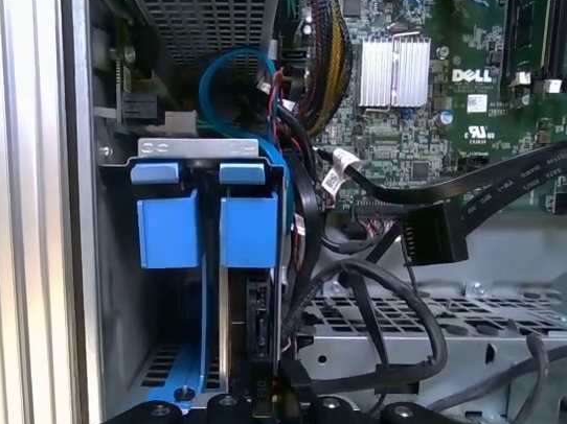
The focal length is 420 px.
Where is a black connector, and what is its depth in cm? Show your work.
Pixel: (433, 230)
Edge pixels: (404, 241), (463, 229)
Span in pixels = √((463 − 404)² + (241 − 229)²) = 60 px
Actual span ≈ 1.3 cm
Depth = focal length × actual span ÷ span in pixels = 420 × 1.3 ÷ 60 = 9.1 cm
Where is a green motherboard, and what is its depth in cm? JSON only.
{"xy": [477, 120], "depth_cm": 27.7}
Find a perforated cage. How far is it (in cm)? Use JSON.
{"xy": [198, 26], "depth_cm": 17.1}
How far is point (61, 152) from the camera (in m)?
0.306
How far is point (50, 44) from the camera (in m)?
0.297
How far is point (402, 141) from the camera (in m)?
0.280
